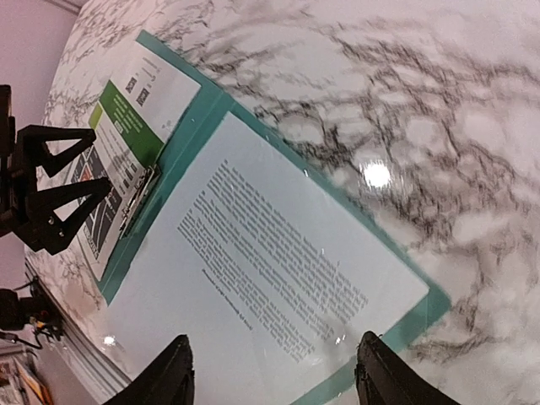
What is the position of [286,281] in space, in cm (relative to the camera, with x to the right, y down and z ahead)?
(1.1, 6.0, 21.0)

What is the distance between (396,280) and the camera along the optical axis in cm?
17.3

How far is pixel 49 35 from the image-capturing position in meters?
0.531

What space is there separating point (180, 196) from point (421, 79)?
23.0 centimetres

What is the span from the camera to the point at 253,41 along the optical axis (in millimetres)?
244

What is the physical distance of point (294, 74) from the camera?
0.723 ft

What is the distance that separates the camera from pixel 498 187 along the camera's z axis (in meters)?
0.145

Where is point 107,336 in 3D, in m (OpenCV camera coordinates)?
(-0.229, 0.189, 0.327)

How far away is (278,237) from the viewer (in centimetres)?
21.6

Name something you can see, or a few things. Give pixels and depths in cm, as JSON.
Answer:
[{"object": "white sheet", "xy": [270, 262], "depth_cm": 21.7}]

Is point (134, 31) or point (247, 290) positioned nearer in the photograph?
point (247, 290)

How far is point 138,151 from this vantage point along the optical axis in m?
0.308

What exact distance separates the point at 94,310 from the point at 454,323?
1.428 ft

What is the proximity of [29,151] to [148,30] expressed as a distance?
236mm

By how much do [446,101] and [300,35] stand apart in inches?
5.28

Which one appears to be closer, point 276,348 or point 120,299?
point 276,348

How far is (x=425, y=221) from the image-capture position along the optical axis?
16.7cm

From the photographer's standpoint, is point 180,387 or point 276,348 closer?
point 180,387
